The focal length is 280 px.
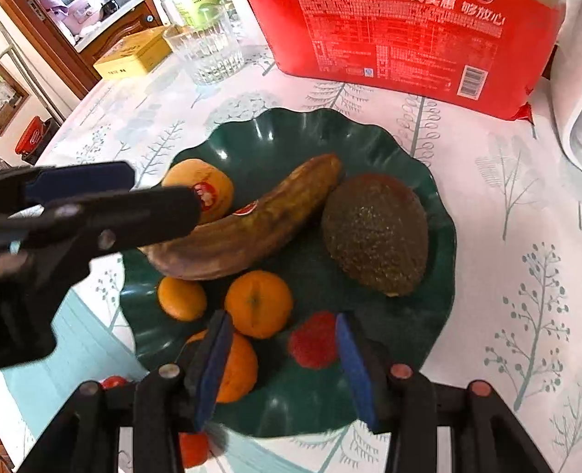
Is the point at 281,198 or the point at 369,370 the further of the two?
the point at 281,198

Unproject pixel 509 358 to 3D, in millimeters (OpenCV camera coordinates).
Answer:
(152, 82, 137)

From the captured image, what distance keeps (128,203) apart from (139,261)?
0.152 meters

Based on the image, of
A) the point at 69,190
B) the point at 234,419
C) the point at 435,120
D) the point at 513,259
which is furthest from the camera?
the point at 435,120

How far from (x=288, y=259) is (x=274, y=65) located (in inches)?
10.00

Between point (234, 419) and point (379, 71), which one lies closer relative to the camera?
point (234, 419)

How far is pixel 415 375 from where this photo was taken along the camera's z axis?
7.3cm

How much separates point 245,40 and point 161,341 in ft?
1.253

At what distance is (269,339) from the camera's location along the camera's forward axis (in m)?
0.173

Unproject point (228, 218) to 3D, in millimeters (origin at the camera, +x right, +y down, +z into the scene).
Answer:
(-38, -11, 167)

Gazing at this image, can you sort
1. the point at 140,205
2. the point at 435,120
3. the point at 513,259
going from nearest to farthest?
the point at 140,205, the point at 513,259, the point at 435,120

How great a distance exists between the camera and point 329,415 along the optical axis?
13.4cm

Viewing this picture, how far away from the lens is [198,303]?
0.175 metres

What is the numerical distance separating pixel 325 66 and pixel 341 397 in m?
0.285

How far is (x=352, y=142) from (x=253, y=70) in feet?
0.638

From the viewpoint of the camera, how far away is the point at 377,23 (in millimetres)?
173

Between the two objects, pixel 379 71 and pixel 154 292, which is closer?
pixel 154 292

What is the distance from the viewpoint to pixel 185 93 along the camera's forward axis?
0.317 meters

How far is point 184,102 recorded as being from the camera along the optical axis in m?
0.307

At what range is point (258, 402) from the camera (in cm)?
15.0

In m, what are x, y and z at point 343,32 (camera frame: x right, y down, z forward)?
(0.046, -0.178, 0.195)

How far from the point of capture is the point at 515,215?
174mm

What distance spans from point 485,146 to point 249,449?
31.1 cm
